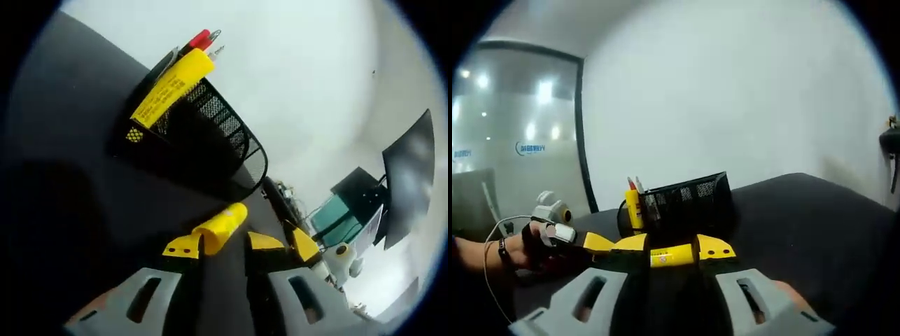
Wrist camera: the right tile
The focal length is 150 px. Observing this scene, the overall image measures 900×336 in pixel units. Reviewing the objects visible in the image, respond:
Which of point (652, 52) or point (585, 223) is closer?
point (585, 223)

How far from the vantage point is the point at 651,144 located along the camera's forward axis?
0.735 m

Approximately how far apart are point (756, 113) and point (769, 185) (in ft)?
0.928

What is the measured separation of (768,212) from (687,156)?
0.452m

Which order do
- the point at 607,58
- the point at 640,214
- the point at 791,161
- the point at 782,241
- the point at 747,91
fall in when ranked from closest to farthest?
the point at 782,241 < the point at 640,214 < the point at 791,161 < the point at 747,91 < the point at 607,58

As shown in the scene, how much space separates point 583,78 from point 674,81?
1.081m

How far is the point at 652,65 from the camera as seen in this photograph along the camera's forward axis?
0.696m

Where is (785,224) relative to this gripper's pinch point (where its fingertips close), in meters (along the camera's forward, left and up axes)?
(0.043, -0.160, -0.033)

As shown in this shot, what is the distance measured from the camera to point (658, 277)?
6.00 inches

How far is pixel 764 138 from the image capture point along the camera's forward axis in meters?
0.492

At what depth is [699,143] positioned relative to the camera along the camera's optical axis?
0.622m

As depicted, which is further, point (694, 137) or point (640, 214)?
point (694, 137)

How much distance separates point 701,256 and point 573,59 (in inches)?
74.55

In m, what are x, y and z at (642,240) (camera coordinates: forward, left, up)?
(0.096, 0.023, -0.052)

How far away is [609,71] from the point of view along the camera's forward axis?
0.863 m

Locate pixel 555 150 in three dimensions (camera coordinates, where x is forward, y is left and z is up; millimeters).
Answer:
(835, 878, 129)

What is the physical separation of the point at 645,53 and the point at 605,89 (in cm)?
38.6

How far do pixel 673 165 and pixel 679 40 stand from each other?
70.5cm

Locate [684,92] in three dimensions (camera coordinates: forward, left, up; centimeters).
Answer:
(62.8, -4.6, 35.1)

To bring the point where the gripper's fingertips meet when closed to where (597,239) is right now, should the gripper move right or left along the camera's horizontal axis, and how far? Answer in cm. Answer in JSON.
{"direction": "left", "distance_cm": 11.8}

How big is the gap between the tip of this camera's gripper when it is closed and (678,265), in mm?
82

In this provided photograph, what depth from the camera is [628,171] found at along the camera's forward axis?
82.4 cm

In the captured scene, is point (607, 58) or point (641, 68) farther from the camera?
point (607, 58)

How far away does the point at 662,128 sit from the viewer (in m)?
0.697

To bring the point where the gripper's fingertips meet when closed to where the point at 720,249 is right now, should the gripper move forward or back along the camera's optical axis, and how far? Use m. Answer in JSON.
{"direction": "back", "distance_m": 0.047}

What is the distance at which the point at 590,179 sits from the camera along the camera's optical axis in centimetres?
102.3

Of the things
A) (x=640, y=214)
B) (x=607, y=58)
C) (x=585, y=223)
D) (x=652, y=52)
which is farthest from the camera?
(x=607, y=58)
